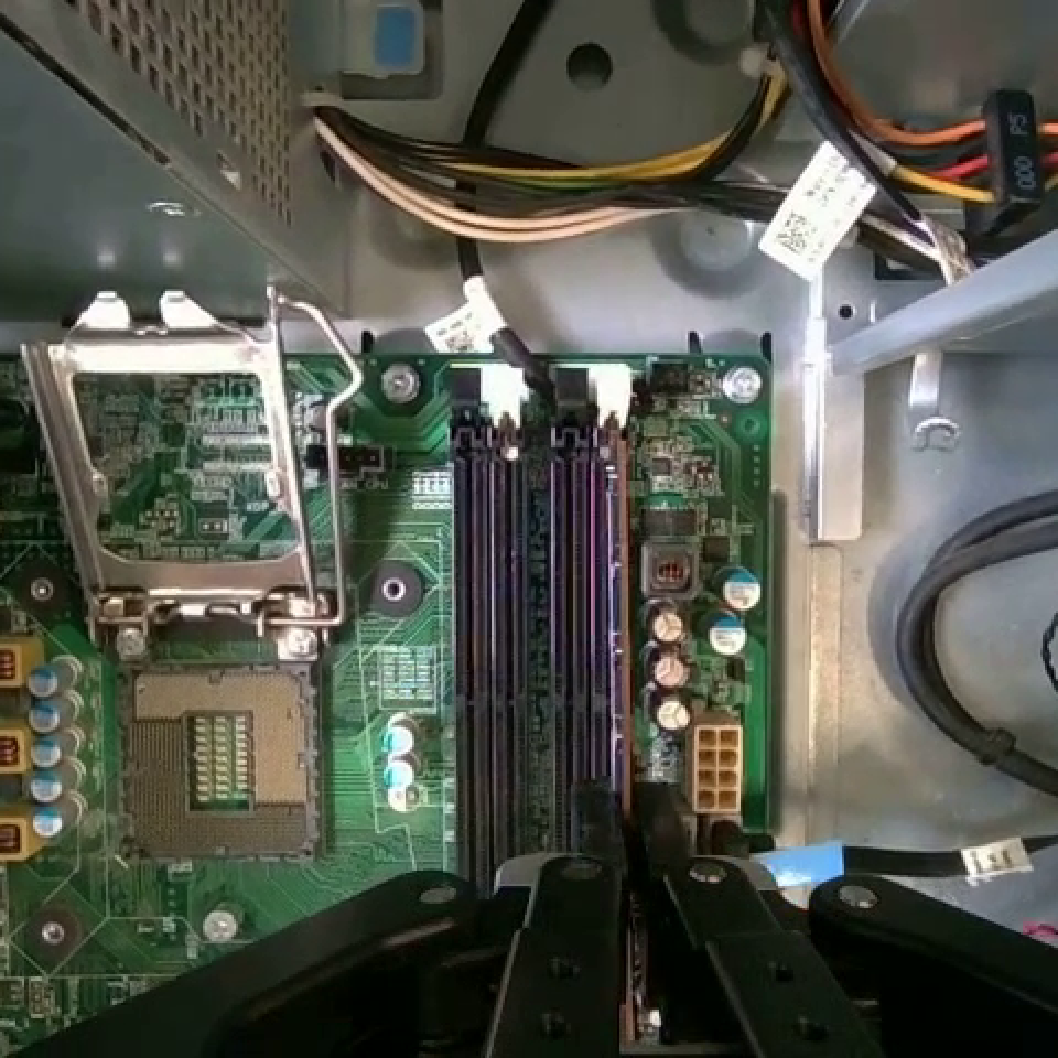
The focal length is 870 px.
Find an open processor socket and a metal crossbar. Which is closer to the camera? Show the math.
Open processor socket: pixel (223, 761), depth ≈ 18.5 cm
Metal crossbar: pixel (1050, 265), depth ≈ 10.5 cm
Depths: 10.5 < 18.5
Closer to the camera: metal crossbar
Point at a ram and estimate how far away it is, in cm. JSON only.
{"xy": [624, 620], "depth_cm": 17.5}
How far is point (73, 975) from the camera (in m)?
0.19
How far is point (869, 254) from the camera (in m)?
0.19
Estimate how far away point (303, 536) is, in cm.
17.1
